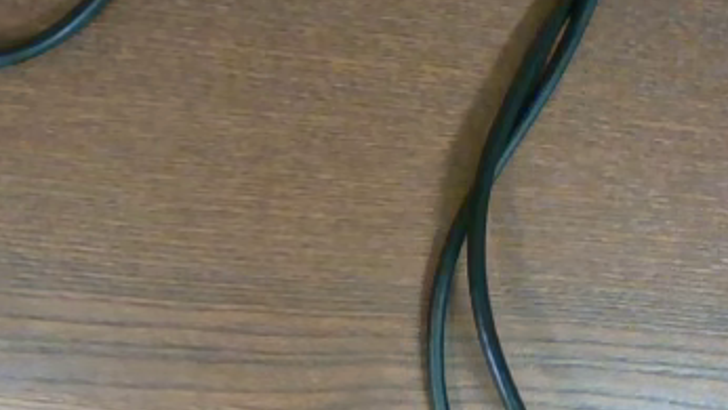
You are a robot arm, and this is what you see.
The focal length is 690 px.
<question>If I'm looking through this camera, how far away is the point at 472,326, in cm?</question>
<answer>Approx. 22.4 centimetres</answer>
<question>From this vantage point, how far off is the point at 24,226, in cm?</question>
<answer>Approx. 21.9 centimetres</answer>
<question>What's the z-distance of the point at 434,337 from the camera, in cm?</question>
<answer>Approx. 22.1 centimetres</answer>
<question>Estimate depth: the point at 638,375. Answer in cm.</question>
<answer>Approx. 22.6 centimetres</answer>
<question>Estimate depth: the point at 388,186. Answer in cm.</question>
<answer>Approx. 22.1 centimetres</answer>
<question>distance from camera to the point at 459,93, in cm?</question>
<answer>Approx. 22.1 centimetres</answer>
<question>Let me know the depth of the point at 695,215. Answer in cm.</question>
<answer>Approx. 22.4 centimetres</answer>
